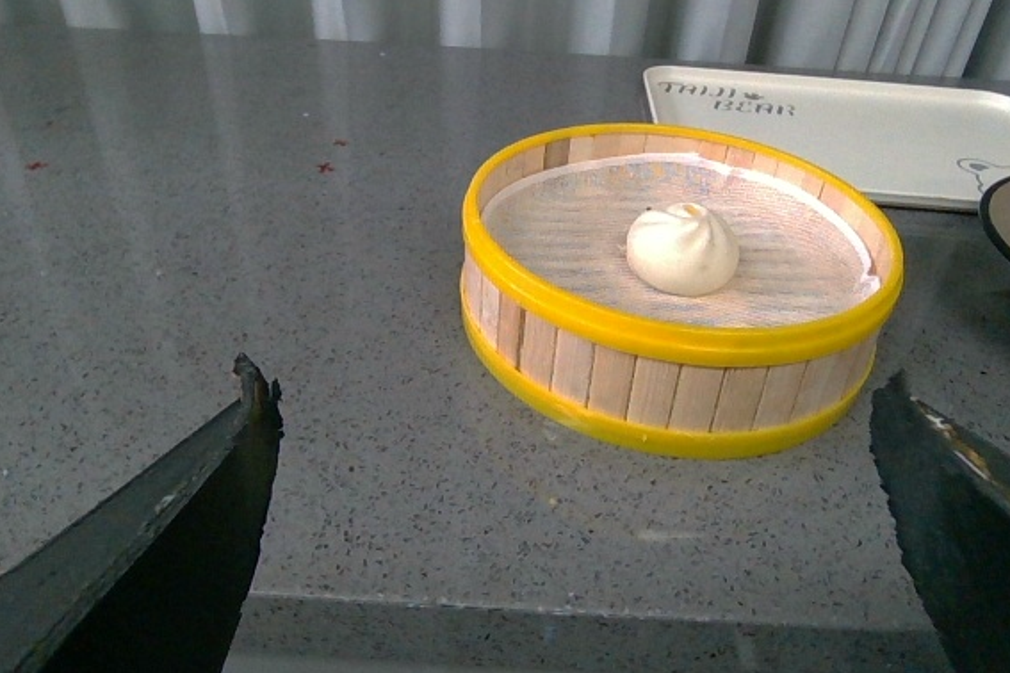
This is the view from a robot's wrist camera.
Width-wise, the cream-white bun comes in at 5.6 centimetres.
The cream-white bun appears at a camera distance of 34.6 centimetres.
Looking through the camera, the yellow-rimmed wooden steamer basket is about 28.5 centimetres away.
